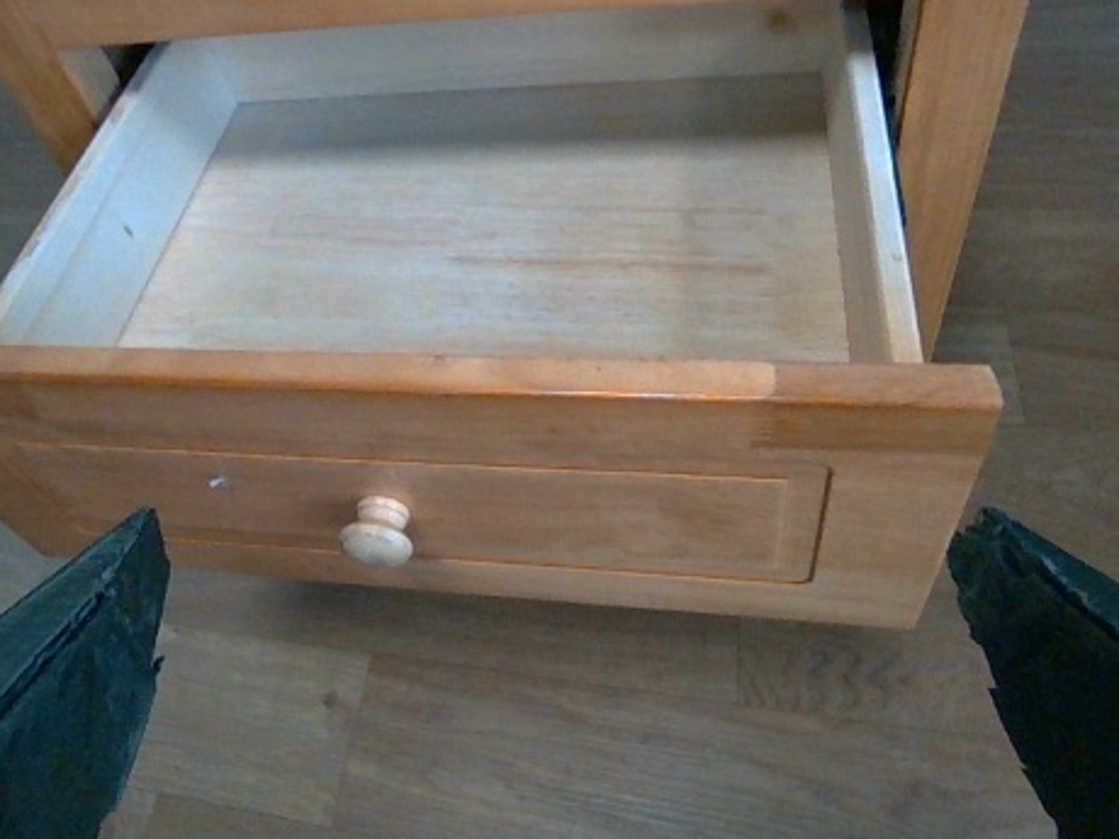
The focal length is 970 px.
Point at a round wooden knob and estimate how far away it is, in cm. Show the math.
Pixel: (375, 541)
Edge pixels: (377, 497), (377, 565)
Apparent size = 565 - 497 = 68 px
Actual size ≈ 2.3 cm
Depth = focal length × actual size / apparent size = 970 × 2.3 / 68 = 32.8 cm
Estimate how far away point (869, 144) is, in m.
0.36
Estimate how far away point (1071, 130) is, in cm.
84.3
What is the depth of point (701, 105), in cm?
49.9
